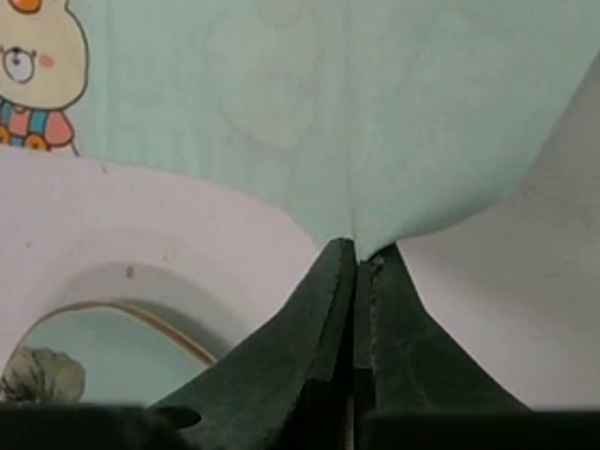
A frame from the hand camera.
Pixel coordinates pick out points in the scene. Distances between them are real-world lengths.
Operator: Measure the straight-line distance from pixel (247,28) to pixel (335,110). A rough figure will do. Answer in a sentence.
Robot: Measured in 3D, the distance from pixel (247,28) to pixel (335,110) is 2 inches.
Operator: What is the distance between the camera and pixel (67,346)? A rough figure will do. Answer in a sentence.
Robot: Relative to the camera, pixel (67,346) sits at a depth of 16 inches.
Operator: From where this photo was taken, how far away is pixel (48,125)? A rough figure will do. Answer in a sentence.
Robot: Seen from the camera, pixel (48,125) lies at a depth of 15 inches.
Operator: depth of pixel (181,76)
A rough figure will do. Tell me briefly.
Robot: The range from the camera to pixel (181,76) is 13 inches.
